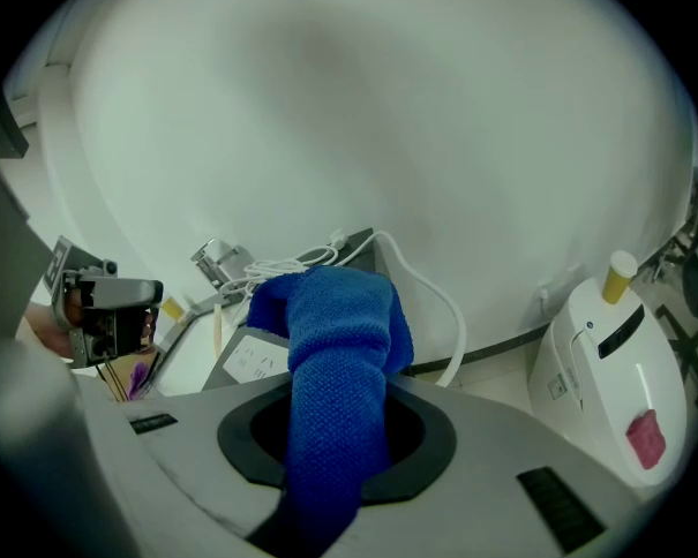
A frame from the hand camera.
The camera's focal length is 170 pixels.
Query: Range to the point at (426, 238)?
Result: It's roughly 48.4 cm from the lens.
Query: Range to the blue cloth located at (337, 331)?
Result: It's roughly 7.2 cm from the lens.
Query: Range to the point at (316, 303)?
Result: It's roughly 8.6 cm from the lens.
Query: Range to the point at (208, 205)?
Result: It's roughly 45.9 cm from the lens.
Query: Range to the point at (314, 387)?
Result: It's roughly 6.0 cm from the lens.
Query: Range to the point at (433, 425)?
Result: It's roughly 4.6 cm from the lens.
